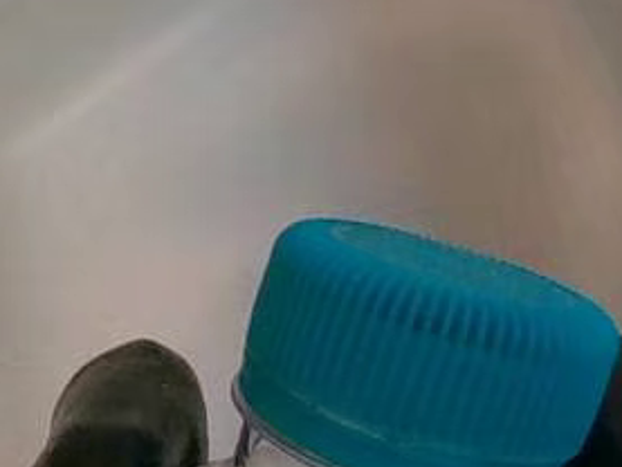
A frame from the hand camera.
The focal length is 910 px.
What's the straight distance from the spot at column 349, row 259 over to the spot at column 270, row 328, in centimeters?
Approximately 1 centimeter.
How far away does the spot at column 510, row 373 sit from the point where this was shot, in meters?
Approximately 0.07 meters.
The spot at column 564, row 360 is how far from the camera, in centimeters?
Approximately 7 centimeters.
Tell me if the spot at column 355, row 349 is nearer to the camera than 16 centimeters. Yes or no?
Yes.
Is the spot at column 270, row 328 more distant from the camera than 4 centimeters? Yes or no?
Yes.
